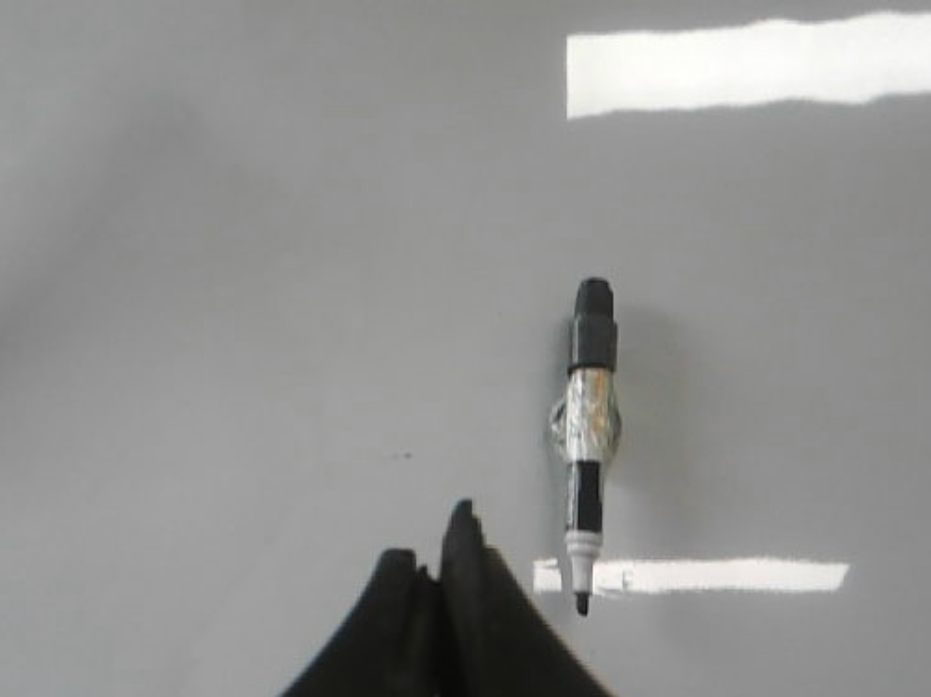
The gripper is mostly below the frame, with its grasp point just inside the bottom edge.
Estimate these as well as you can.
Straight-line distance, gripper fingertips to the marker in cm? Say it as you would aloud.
Twenty-six centimetres.
